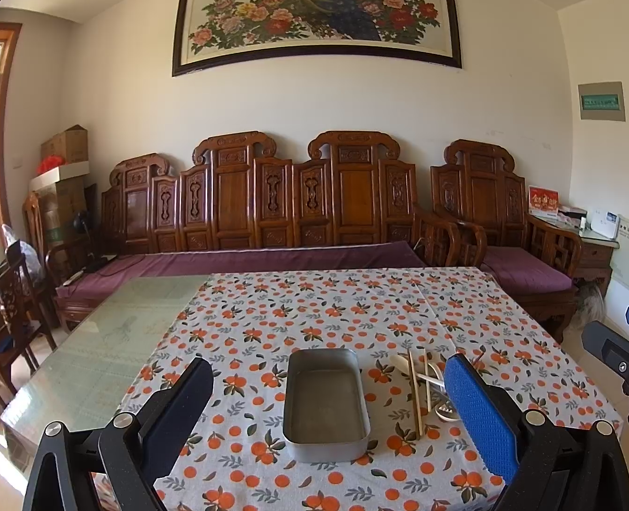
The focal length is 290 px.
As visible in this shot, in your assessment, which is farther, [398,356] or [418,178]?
[418,178]

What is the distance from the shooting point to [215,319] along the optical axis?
716 millimetres

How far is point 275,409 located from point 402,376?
0.246 m

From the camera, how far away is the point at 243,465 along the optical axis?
0.328 metres

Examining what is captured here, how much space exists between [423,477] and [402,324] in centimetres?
40.4

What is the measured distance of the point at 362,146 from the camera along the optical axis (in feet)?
5.069

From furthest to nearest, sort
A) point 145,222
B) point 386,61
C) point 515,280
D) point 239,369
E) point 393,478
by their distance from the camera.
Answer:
point 145,222, point 386,61, point 515,280, point 239,369, point 393,478

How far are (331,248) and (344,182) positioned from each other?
0.383 metres

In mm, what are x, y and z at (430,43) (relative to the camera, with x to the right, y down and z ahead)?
(686, -1338, 1318)

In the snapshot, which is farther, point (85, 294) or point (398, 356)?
point (85, 294)

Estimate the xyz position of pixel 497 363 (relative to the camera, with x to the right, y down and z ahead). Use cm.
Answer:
(38.9, 22.4, 49.0)

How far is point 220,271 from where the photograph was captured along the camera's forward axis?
131.4 centimetres

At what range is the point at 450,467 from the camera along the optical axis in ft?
0.969

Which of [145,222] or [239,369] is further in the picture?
[145,222]

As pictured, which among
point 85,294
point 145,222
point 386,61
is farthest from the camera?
point 145,222

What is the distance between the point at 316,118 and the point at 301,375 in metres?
1.456

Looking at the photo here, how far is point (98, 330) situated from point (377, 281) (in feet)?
2.908

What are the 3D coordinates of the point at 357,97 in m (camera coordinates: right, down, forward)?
(0.236, -0.930, 1.494)

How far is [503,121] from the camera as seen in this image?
1452mm

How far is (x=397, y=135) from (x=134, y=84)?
1.812 meters

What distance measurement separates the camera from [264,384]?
1.624 feet

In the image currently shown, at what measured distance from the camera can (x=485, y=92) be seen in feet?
4.606

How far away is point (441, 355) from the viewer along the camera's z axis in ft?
1.771
